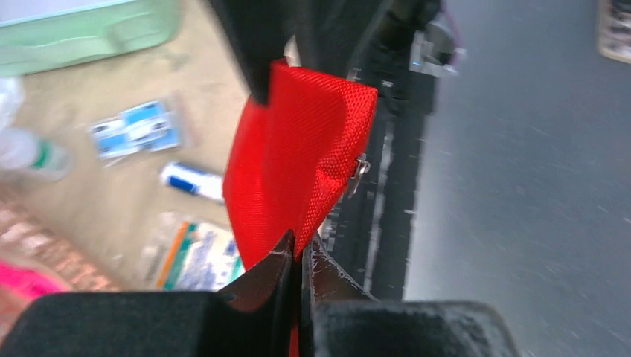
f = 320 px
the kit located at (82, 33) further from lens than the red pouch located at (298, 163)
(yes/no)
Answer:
Yes.
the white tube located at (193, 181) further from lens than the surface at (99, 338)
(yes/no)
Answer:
Yes.
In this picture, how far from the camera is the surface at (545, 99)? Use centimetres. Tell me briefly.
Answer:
The estimated depth of the surface at (545, 99) from the camera is 48.3 centimetres.
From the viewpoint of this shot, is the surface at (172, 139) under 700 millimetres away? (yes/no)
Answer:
Yes.
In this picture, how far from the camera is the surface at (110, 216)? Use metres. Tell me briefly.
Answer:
From where the picture was taken, the surface at (110, 216) is about 0.385 metres away.
